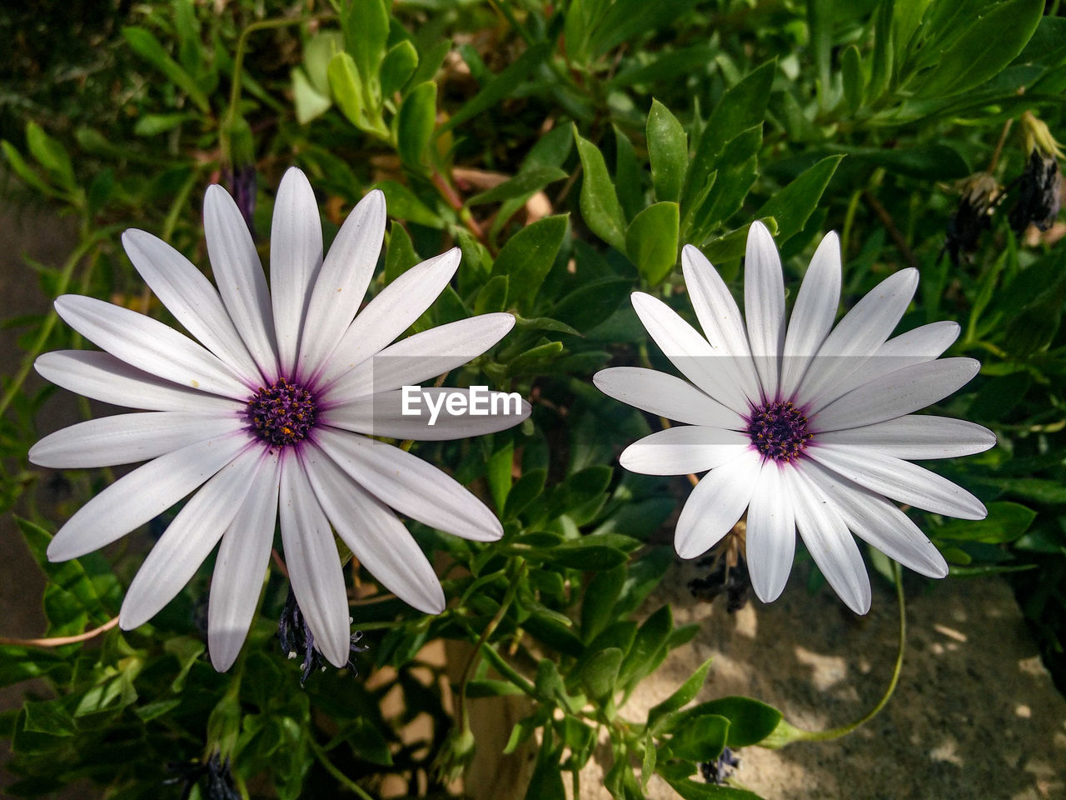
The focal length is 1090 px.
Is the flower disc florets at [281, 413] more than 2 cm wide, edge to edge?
No.
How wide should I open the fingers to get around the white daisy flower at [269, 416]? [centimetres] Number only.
7.1
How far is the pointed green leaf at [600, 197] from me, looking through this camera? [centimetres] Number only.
18.7
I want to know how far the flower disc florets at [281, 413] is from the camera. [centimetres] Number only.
16.5
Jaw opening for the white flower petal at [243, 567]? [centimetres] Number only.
0.7
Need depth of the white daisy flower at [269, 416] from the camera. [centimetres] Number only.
16.5
